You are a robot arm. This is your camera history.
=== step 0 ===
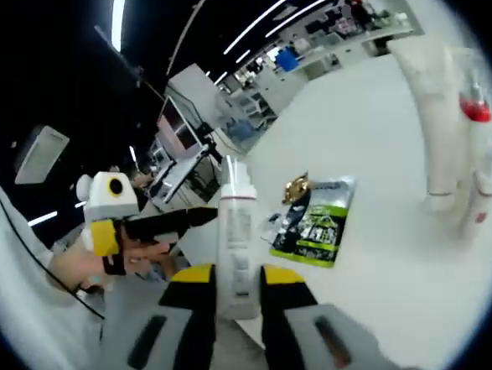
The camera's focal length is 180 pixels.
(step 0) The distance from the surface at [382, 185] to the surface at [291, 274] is 21 cm.
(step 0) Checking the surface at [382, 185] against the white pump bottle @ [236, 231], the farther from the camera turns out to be the surface at [382, 185].
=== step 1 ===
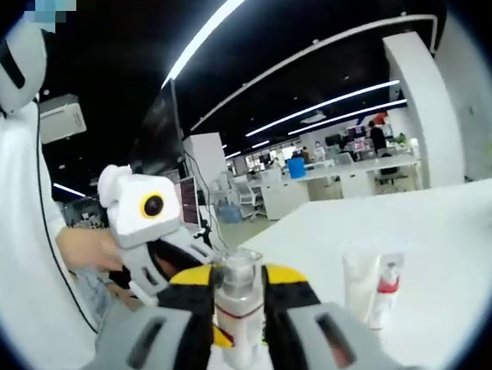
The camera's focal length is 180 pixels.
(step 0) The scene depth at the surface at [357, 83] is 49 cm.
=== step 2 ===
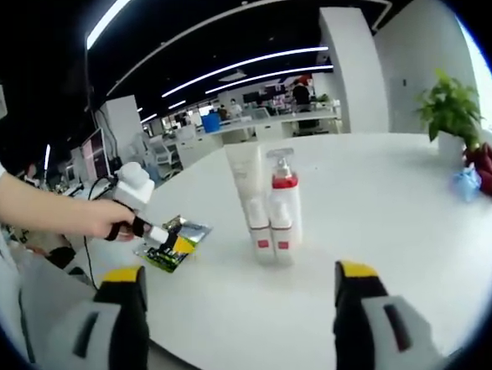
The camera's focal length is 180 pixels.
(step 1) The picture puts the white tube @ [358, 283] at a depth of 19 cm.
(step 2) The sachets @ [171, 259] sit 31 cm from the camera.
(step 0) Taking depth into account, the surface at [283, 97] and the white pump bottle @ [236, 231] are 292 cm apart.
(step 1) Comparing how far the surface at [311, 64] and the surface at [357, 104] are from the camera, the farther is the surface at [357, 104].
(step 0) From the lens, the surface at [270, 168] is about 48 cm away.
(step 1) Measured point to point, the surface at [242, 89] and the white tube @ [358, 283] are 345 cm apart.
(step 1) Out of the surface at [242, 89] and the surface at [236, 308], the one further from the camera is the surface at [242, 89].
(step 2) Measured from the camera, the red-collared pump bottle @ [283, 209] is 22 cm away.
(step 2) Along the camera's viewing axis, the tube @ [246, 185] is 26 cm out.
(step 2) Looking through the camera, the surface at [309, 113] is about 270 cm away.
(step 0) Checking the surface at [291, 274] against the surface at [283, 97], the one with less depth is the surface at [291, 274].
